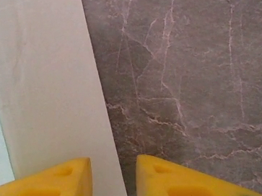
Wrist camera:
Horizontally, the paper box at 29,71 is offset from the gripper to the left.
